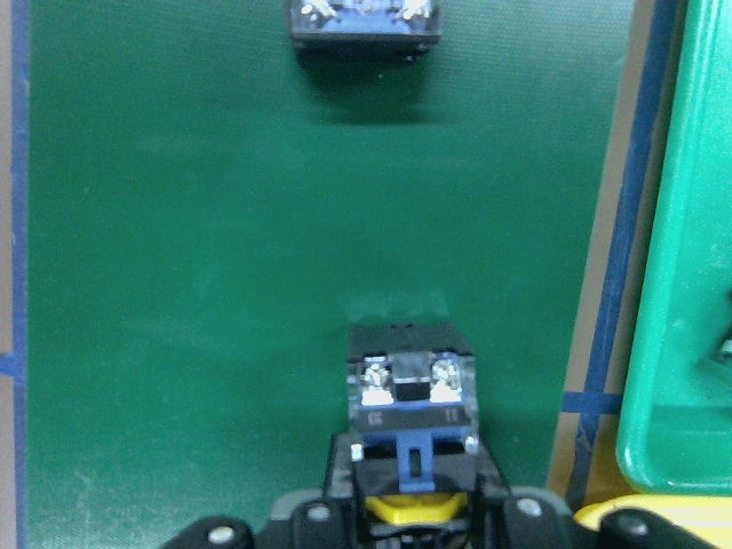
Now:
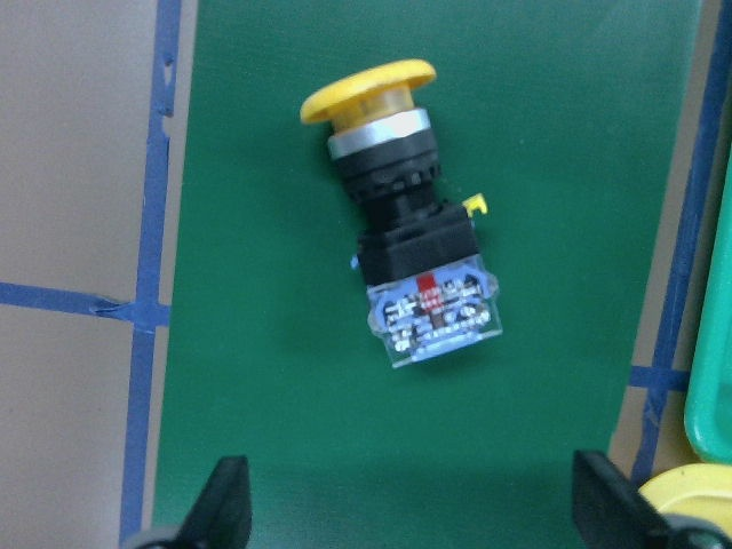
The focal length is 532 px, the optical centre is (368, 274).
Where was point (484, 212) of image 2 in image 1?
hidden
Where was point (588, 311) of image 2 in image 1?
[510, 368]
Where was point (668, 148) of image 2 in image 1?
[593, 187]
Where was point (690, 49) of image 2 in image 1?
[616, 76]
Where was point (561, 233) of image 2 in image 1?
[478, 285]
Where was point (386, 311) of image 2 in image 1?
moved
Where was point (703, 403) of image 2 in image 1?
[635, 433]
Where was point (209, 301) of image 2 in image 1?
[73, 381]
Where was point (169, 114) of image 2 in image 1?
hidden
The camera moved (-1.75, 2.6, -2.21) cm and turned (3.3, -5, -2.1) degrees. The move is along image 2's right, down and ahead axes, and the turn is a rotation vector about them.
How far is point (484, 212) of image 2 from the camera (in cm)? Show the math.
In image 1: hidden, so can't triangulate
Depth ≈ 16.6 cm
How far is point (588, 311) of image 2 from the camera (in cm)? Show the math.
In image 1: (510, 368)
Lens distortion: small
Without the rotation = (510, 368) rotated by (-3.3, 5, 2.1) degrees = (559, 409)
Parallax in y = 409 - 311 = 98 px
Pixels from centre = 409 - 274 = 135 px
Depth = (focal length * move down - pixels from centre * move ahead) / parallax = (532 * 2.6 - 135 * (-2.21)) / 98 = (1383.2 - (-298.35)) / 98 = 1681.55 / 98 = 17.2 cm
